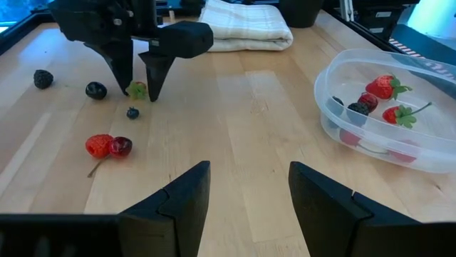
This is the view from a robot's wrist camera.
<question>Copying the photo's arrangement of the dark berry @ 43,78 and the blackberry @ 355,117 onto a shelf, which side would the blackberry occupy, left or right?
A) left
B) right</question>
<answer>B) right</answer>
<question>Starting at the middle of the photo, does the path to the dark berry head towards or away from the left border?
A) away from
B) towards</question>
<answer>B) towards</answer>
<question>With a horizontal ruler's zero at the left edge of the photo, which has the larger reading, the tupperware or the red cherry @ 121,145?
A) the tupperware
B) the red cherry</question>
<answer>A) the tupperware</answer>
<question>Which way, rightward or leftward in the camera's view, must the blackberry be slid to knock into the red cherry @ 121,145?
A) leftward
B) rightward</question>
<answer>A) leftward</answer>
<question>If this were one lens of a stereo pair, which would show the larger disparity between left and right images: the blackberry or the dark berry?
A) the blackberry
B) the dark berry</question>
<answer>A) the blackberry</answer>
<question>With focus locked on the blackberry, does the dark berry sit in front of the focus or behind the focus?
A) in front of the focus
B) behind the focus</question>
<answer>B) behind the focus</answer>
